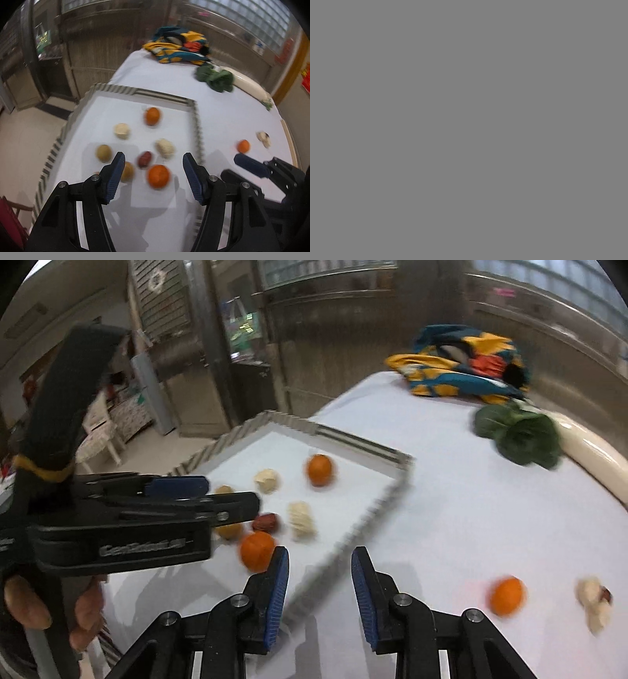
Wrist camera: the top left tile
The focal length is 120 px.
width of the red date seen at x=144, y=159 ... 2 centimetres
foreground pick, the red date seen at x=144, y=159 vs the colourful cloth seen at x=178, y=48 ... The red date
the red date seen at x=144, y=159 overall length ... 3 centimetres
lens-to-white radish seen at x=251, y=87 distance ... 37 centimetres
